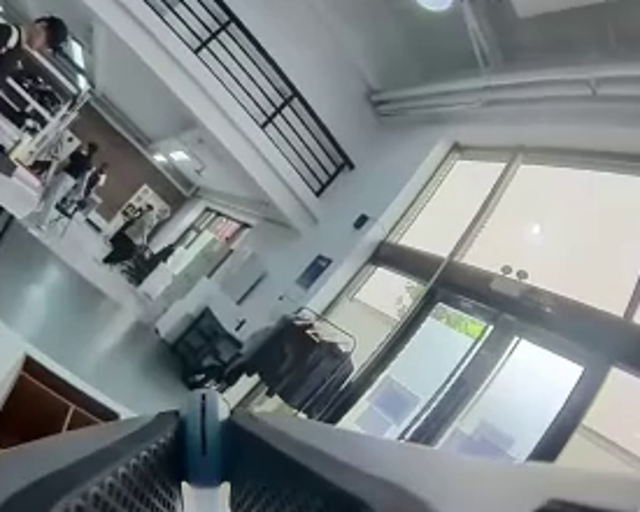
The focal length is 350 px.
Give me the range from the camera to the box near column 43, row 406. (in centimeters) 36 centimetres
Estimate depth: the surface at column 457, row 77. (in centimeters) 472 centimetres
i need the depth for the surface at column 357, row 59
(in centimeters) 486 centimetres
